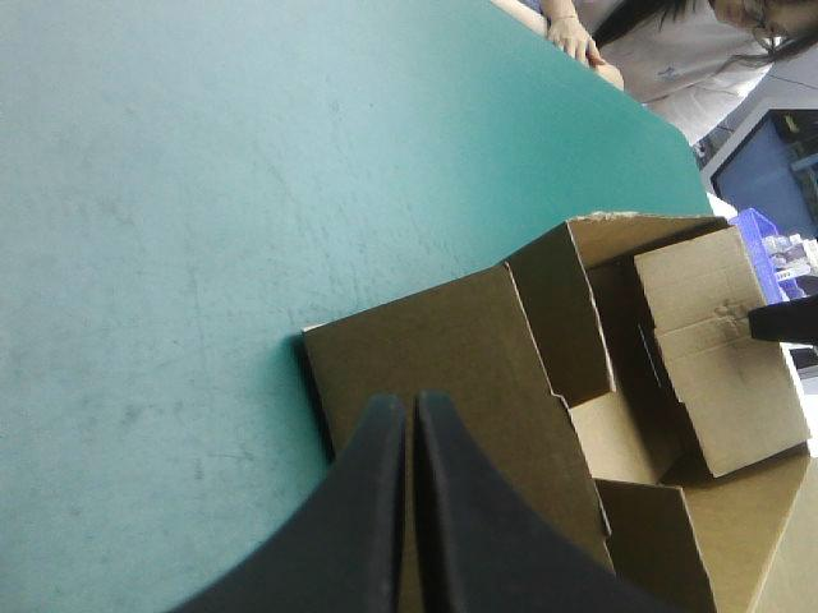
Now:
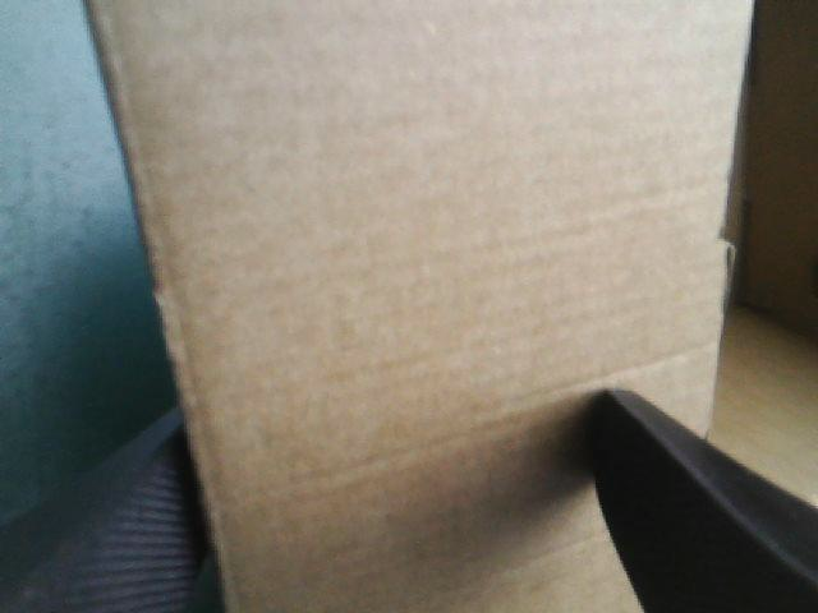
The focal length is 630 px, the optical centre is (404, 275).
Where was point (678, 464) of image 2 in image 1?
on the gripper
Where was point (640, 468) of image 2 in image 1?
on the gripper
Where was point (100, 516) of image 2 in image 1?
on the gripper
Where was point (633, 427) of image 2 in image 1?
on the gripper
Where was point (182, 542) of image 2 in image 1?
on the gripper
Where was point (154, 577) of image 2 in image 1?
on the gripper
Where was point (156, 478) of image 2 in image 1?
on the gripper
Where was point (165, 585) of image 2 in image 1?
on the gripper
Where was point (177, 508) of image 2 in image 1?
on the gripper
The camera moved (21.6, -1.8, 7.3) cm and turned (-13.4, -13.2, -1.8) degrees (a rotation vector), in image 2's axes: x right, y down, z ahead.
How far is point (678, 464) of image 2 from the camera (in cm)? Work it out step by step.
In image 1: it moves with the camera, so can't triangulate
Estimated depth: about 9.0 cm
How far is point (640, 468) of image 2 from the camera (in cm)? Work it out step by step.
In image 1: it moves with the camera, so can't triangulate
Estimated depth: about 10.0 cm
